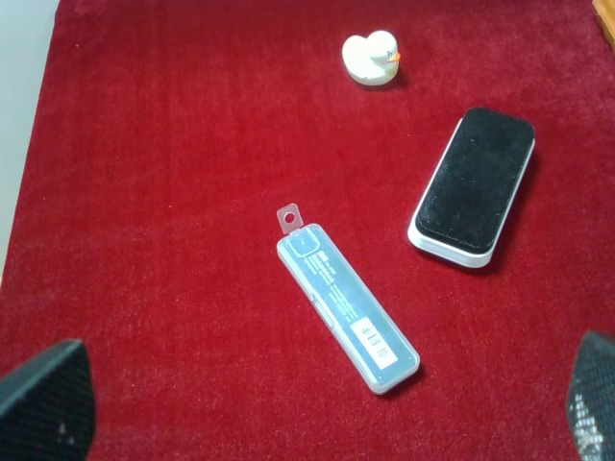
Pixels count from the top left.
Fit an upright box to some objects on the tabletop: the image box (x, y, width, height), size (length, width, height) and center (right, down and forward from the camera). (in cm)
1. white rubber duck: [342, 31, 59, 54], [5.0, 3.3, 3.8], [5.1, -14.4, 50.0] cm

